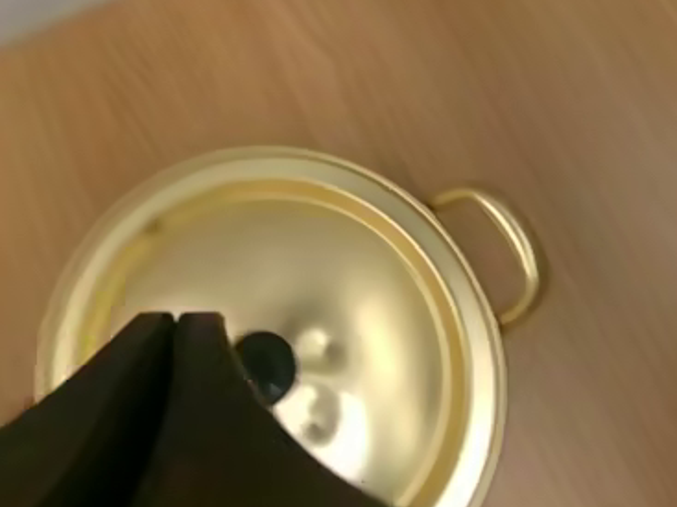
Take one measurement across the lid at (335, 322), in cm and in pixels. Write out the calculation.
Real span: about 16.6 cm
Edges: (92, 230), (505, 388)
Span in the image = sqrt((505 - 92)^2 + (388 - 230)^2) = 442 px
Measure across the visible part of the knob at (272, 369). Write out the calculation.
Real span: about 2.3 cm
Edges: (256, 331), (285, 397)
Span in the image = sqrt((285 - 256)^2 + (397 - 331)^2) = 72 px
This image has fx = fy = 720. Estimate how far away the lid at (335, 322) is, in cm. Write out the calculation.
Distance = focal length * real span / span in the image = 720 * 16.6 / 442 = 27.0 cm
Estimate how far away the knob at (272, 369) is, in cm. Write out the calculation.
Distance = focal length * real span / span in the image = 720 * 2.3 / 72 = 23.0 cm
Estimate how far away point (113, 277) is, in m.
0.283
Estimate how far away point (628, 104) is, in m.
0.348
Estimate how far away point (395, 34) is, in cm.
37.0
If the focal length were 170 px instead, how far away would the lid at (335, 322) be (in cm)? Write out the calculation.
Distance = focal length * real span / span in the image = 170 * 16.6 / 442 = 6.4 cm
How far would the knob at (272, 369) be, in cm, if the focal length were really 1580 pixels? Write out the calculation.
Distance = focal length * real span / span in the image = 1580 * 2.3 / 72 = 50.5 cm
